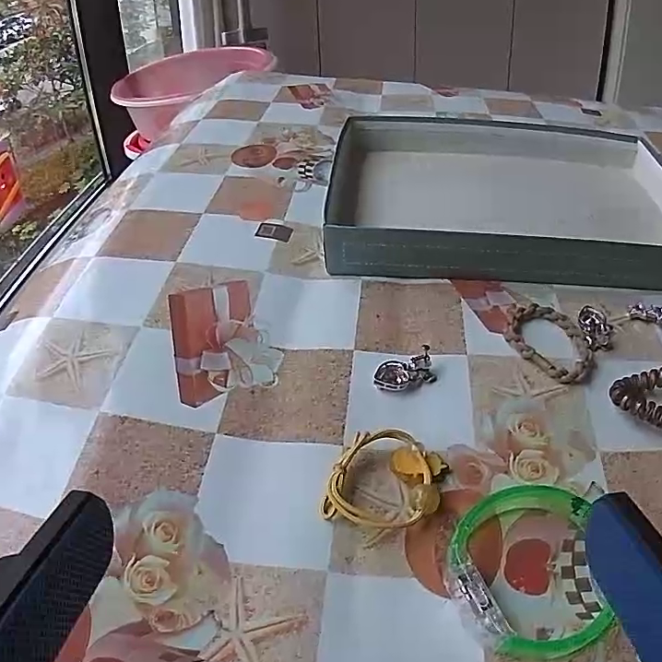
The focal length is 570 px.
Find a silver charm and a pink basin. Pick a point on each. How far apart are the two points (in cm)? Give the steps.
Silver charm: pixel (395, 373), depth ≈ 30.0 cm
Pink basin: pixel (210, 65), depth ≈ 131.5 cm
Offset across the image ≈ 79.9 cm
Depth offset = 131.5 - 30.0 = 101.5 cm
Distance = √(offset across the image² + depth offset²) = √(79.9² + 101.5²) = 129.2 cm
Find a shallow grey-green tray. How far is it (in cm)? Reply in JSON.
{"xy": [466, 199], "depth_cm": 44.5}
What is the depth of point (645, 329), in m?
0.328
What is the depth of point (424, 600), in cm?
20.9
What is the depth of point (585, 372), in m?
0.301
